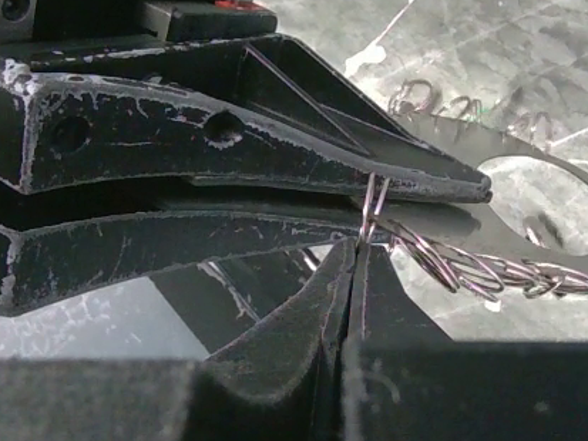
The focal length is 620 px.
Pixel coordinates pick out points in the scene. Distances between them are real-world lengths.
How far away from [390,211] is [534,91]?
223 mm

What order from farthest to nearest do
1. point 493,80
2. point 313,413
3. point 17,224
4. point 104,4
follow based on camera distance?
point 493,80, point 104,4, point 17,224, point 313,413

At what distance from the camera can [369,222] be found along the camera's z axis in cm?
16.3

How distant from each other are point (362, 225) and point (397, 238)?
0.033ft

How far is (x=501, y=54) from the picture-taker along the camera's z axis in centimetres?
34.9

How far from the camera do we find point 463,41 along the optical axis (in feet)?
1.178

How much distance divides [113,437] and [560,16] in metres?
0.360

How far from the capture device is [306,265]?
0.438 m

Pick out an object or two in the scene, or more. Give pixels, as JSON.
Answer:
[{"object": "keyring", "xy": [372, 206]}]

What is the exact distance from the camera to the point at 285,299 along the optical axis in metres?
0.450

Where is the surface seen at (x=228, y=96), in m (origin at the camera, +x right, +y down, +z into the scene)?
(-0.018, -0.035, 0.175)

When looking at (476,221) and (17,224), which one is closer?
(17,224)

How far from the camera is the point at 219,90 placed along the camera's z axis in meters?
0.170

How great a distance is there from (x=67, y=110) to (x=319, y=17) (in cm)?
31.3

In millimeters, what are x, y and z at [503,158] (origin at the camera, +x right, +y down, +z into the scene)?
(126, -37, 358)

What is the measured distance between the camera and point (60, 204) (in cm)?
13.4

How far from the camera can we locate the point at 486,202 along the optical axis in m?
0.180

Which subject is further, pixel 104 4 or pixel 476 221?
pixel 476 221
